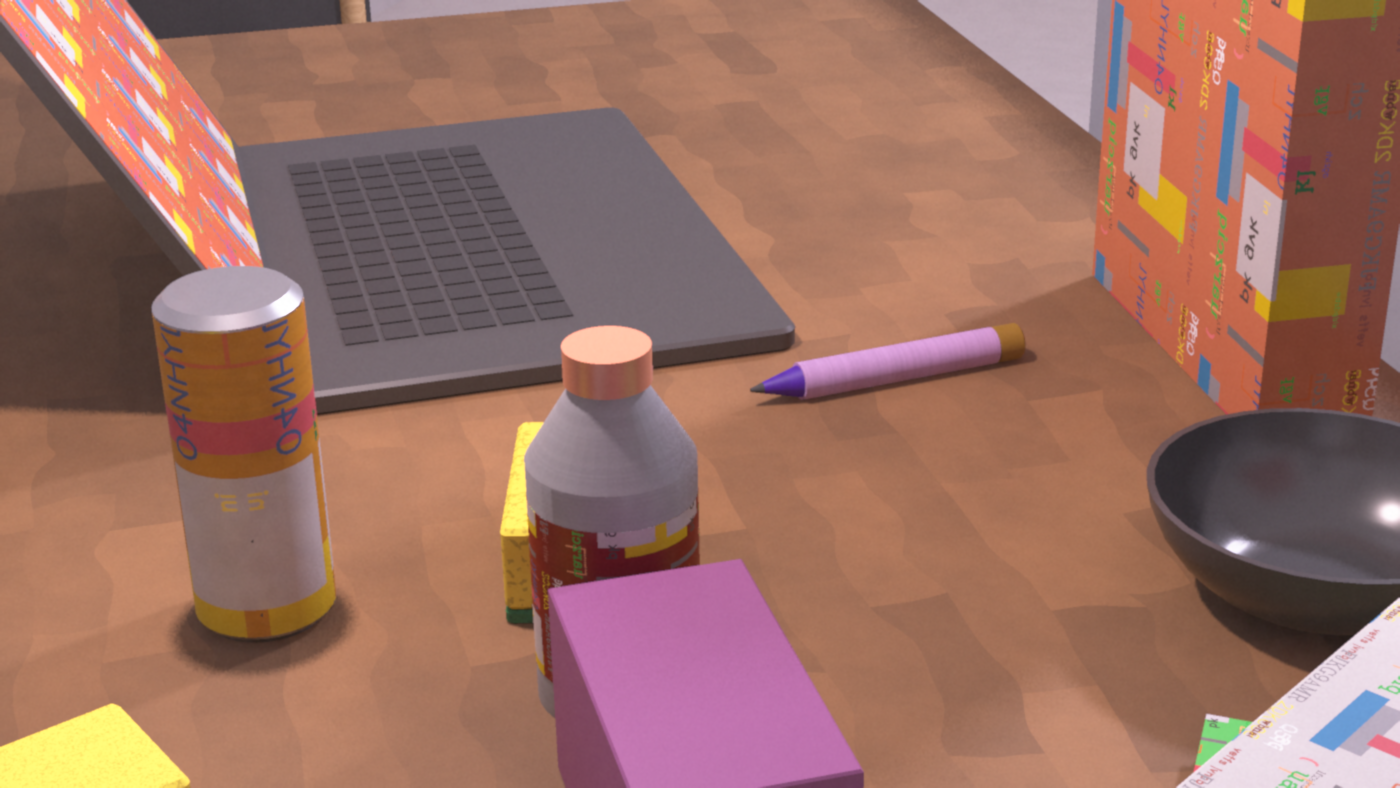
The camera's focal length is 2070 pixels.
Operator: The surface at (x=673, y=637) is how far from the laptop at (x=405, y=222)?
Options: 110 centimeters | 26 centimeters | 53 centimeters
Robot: 53 centimeters
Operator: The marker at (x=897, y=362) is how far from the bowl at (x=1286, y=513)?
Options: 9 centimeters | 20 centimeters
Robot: 20 centimeters
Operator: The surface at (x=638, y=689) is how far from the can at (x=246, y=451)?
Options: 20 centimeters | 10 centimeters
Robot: 20 centimeters
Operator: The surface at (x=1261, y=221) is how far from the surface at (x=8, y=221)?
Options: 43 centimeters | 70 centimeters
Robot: 70 centimeters
